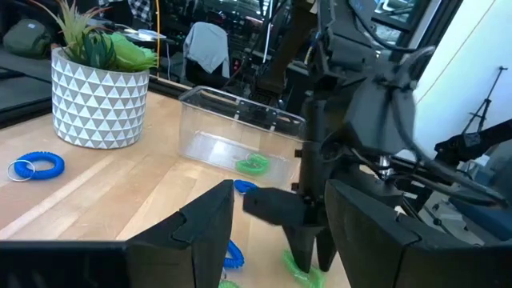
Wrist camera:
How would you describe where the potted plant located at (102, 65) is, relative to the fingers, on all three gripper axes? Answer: left: 23.0 cm, up: 4.0 cm, forward: 28.0 cm
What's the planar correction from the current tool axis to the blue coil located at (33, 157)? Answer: left: 30.2 cm, down: 7.0 cm
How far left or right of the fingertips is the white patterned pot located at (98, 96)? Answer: left: 23.8 cm
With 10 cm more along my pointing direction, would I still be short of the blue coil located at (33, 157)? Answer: yes
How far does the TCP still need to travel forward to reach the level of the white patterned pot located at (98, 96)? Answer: 27.1 cm
